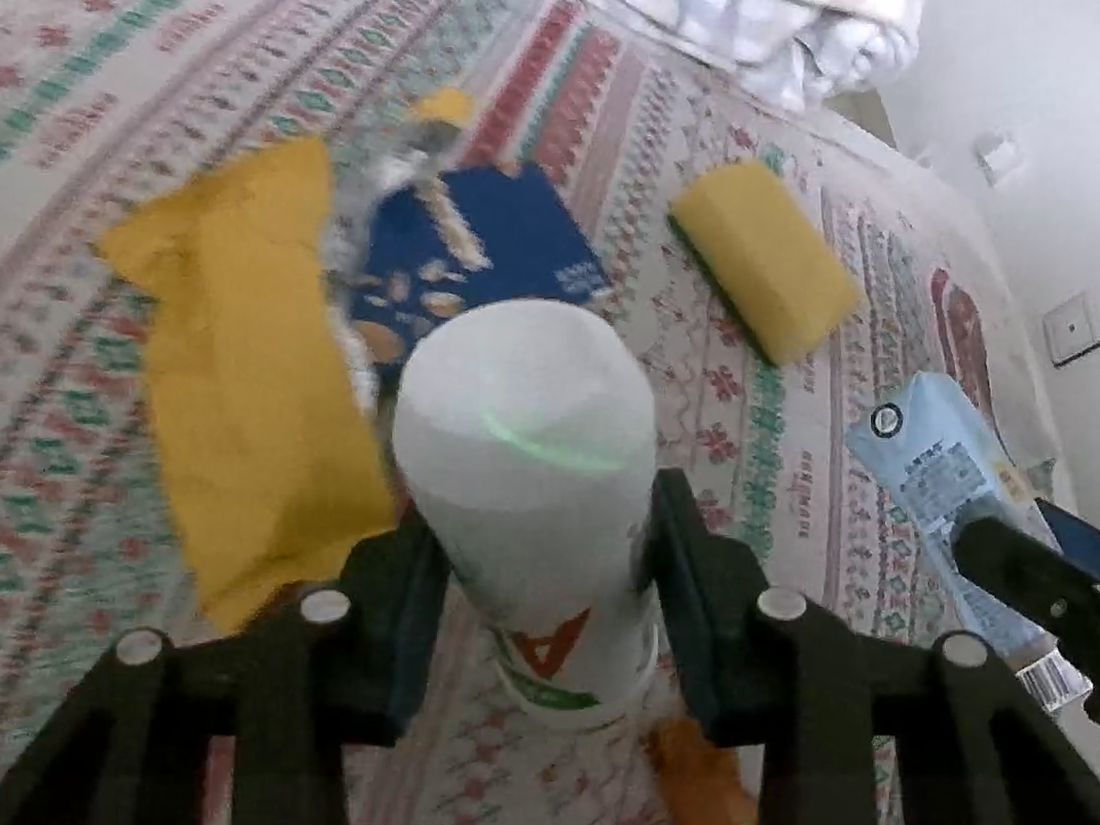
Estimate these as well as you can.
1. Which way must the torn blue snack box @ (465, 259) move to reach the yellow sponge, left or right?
Right
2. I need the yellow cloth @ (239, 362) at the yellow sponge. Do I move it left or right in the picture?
Right
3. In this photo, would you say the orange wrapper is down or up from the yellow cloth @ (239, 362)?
Down
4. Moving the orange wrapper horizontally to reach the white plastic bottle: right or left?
Left
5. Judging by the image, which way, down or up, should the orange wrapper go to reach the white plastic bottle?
Up
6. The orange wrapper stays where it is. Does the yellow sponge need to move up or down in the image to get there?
Down
